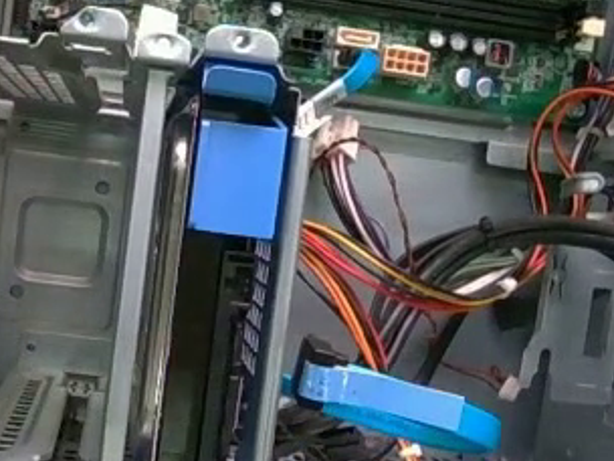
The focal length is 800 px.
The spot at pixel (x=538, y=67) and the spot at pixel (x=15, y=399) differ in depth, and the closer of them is the spot at pixel (x=15, y=399).
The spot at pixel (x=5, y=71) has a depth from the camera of 23.5 cm.
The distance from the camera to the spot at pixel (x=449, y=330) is 37.0 cm.
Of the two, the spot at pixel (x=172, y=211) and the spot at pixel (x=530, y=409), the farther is the spot at pixel (x=530, y=409).
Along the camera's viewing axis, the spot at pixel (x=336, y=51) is 33.4 cm out.
